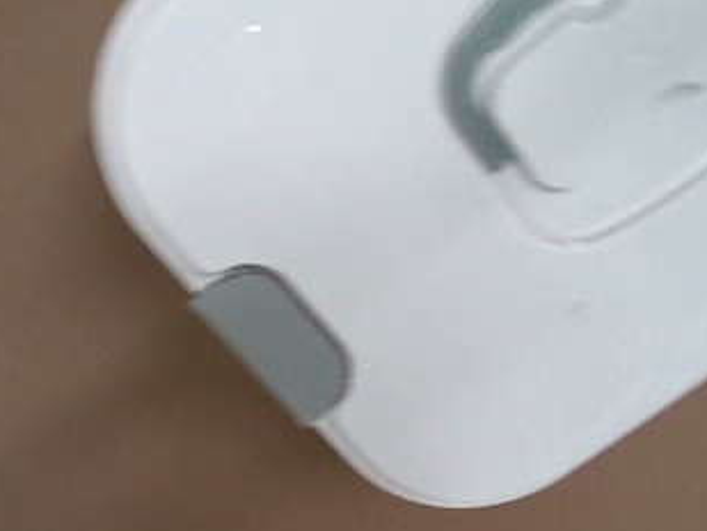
* **far object point (392,303) vs point (175,472):** point (175,472)
* **more remote of point (133,374) and point (687,307):** point (133,374)
* **point (170,385) camera range:** 19 inches
* **camera depth of point (81,401):** 19 inches
* **point (106,138) observed depth:** 12 inches
* **point (392,303) to point (133,374) dist:** 8 inches
* **direct distance point (687,307)–point (175,472):** 11 inches
* **point-to-point distance point (106,138)–point (170,385):** 8 inches
